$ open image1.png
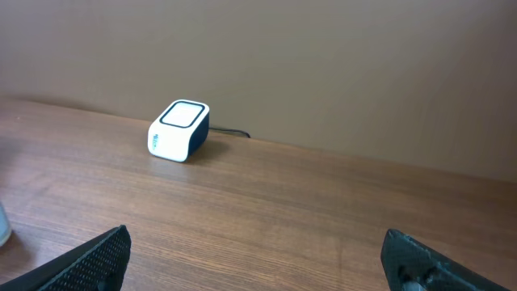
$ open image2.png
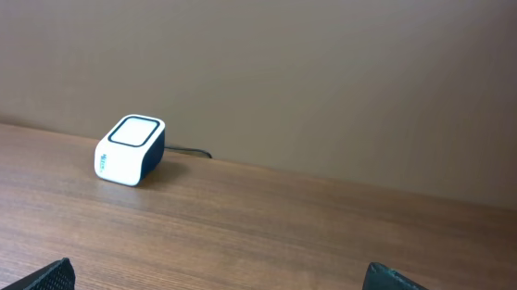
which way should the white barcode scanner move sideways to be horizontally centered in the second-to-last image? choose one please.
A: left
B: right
B
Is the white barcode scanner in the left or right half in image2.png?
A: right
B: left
B
